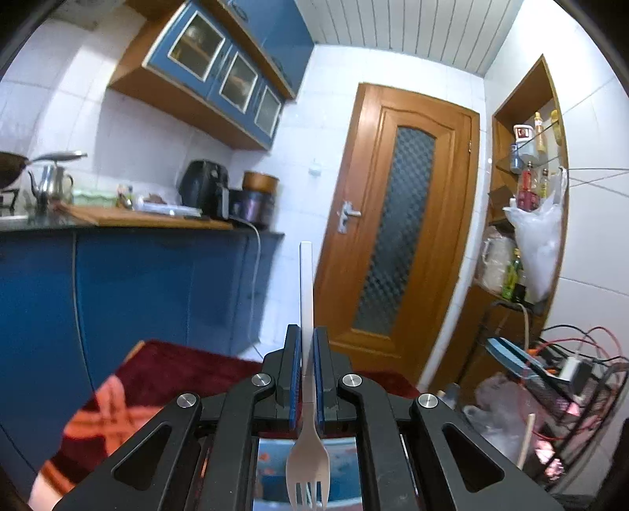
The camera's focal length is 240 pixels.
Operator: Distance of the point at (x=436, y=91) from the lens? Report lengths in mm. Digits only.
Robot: 1154
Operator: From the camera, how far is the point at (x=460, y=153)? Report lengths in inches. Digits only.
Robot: 46.3
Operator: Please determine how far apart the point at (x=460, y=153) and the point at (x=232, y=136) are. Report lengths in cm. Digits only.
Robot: 141.8
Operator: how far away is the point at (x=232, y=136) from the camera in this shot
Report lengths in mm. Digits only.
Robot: 1265
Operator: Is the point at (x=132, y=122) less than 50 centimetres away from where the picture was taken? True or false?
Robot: false
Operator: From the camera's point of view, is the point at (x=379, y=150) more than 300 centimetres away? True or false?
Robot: false
